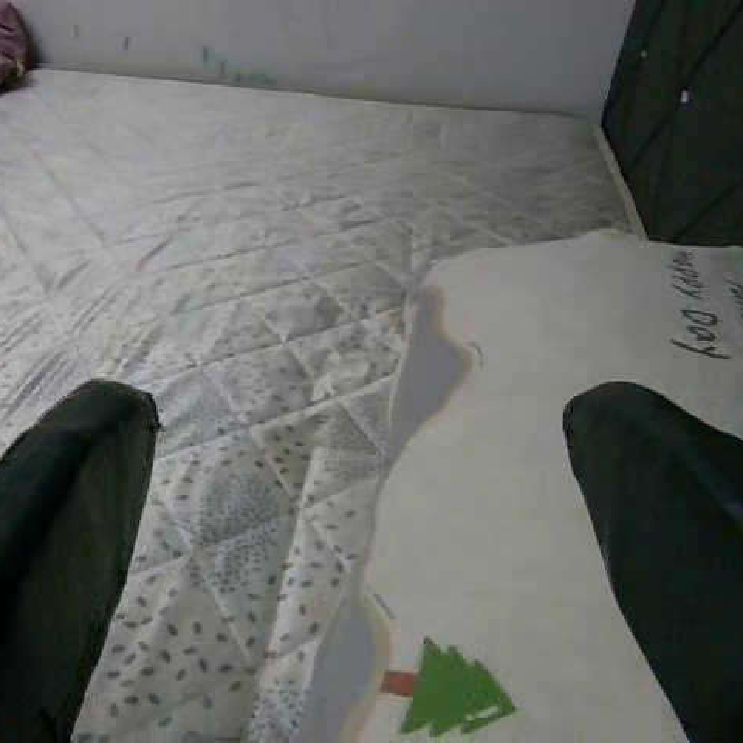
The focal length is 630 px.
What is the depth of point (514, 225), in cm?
88.1
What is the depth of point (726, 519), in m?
0.07
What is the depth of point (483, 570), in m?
0.30
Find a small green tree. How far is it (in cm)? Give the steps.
Location: (452, 688)
Edge pixels: (413, 685), (513, 712)
Size in pixels = √((513 − 413)² + (712 − 685)²) = 104 px
True size ≈ 4.4 cm
Depth = focal length × true size ÷ size in pixels = 630 × 4.4 ÷ 104 = 26.7 cm
